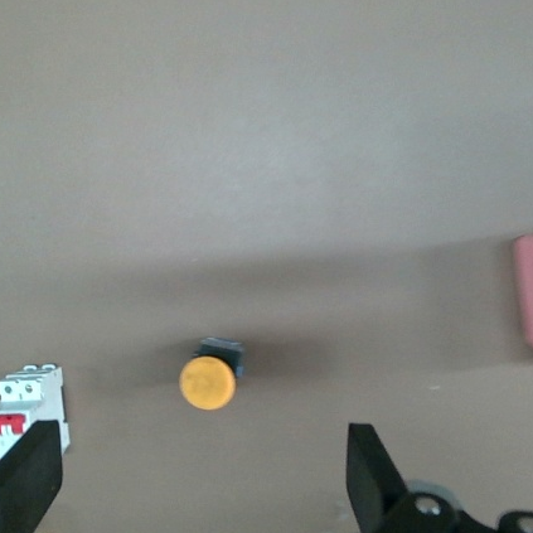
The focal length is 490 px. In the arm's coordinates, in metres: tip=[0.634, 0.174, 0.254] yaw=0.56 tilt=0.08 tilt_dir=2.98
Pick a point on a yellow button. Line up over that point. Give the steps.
Yellow button: at (206, 379)
Where the gripper would land: (243, 308)
Error right in the picture ≈ -0.024 m
Error up in the picture ≈ -0.038 m
Picture right, in the arm's axes = (cos(yaw), sin(yaw)) = (cos(0.56), sin(0.56)) = (0.847, 0.531)
Picture up, in the arm's axes = (-sin(yaw), cos(yaw)) = (-0.531, 0.847)
Move = error right × picture right + error up × picture up = -0.024 × (0.847, 0.531) + (-0.038) × (-0.531, 0.847) = (0.000, -0.045) m
Target = tip + move = (0.634, 0.174) + (0.000, -0.045) = (0.634, 0.129) m
Length of the move = √(0.000² + (-0.045)²) = 0.045 m
Lined up before the move (within 0.02 m)? 0.045 ≥ 0.02, so no
